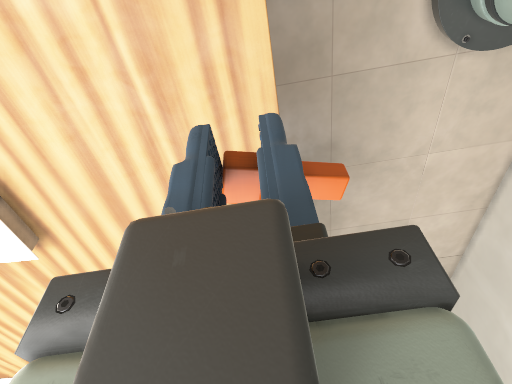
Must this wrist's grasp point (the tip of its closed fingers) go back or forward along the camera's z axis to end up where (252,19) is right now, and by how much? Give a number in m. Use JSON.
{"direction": "forward", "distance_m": 0.160}

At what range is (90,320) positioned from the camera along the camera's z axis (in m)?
0.068

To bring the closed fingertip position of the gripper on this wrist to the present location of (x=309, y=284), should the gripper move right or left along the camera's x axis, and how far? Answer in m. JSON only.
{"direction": "right", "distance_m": 0.020}

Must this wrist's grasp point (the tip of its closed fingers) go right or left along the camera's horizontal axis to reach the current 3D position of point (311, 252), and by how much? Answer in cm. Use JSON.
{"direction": "right", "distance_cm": 2.2}

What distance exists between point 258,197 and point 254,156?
2.2 centimetres

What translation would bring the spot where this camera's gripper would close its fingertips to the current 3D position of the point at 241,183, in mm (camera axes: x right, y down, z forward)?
(1, 21, 1)

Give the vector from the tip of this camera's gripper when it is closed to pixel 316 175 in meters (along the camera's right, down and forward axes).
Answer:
(0.041, 0.017, 0.004)

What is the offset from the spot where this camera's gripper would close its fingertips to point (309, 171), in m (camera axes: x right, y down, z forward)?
(0.037, 0.014, 0.006)

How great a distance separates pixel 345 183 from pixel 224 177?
6.5cm

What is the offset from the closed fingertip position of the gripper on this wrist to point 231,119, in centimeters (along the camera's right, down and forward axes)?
(-2.3, -6.9, 23.7)

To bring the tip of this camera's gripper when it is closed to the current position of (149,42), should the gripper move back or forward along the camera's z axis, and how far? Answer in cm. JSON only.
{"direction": "forward", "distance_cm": 16.9}

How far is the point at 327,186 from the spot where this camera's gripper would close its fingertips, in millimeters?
53

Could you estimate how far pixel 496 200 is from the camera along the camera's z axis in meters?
1.600

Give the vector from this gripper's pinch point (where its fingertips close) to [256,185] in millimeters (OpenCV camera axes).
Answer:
(9, 22, 3)

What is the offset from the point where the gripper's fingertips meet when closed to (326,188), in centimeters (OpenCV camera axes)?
(4.7, 2.3, 1.0)

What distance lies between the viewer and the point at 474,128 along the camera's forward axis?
1320 mm

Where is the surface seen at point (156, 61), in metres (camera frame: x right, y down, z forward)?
(-0.111, -0.146, 0.339)

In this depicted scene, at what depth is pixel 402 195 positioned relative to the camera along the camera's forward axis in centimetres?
157.6

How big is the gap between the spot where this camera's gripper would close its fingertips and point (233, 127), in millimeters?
253
